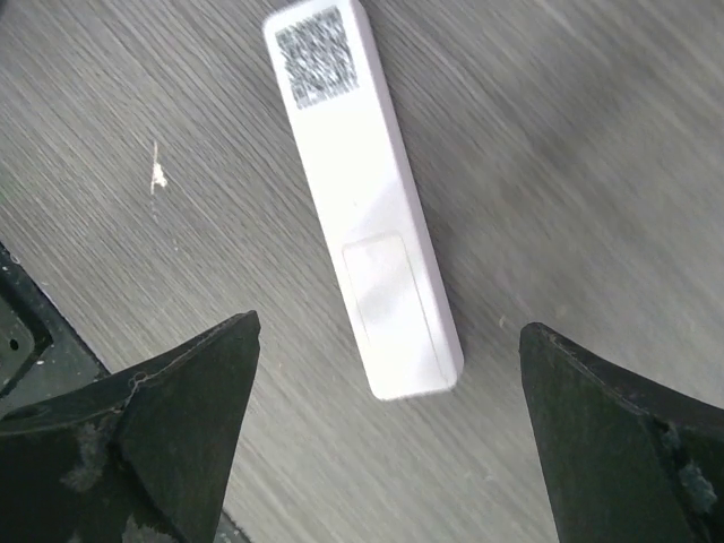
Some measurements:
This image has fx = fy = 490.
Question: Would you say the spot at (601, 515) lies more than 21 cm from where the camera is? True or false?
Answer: false

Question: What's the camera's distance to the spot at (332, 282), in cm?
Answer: I'd estimate 21.1 cm.

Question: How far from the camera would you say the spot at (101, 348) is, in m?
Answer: It's 0.261 m away.

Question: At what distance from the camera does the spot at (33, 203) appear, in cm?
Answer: The camera is 25.8 cm from the spot at (33, 203).

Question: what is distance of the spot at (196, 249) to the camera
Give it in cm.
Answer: I'd estimate 23.1 cm.

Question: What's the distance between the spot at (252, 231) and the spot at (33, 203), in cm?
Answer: Close to 12.6 cm.

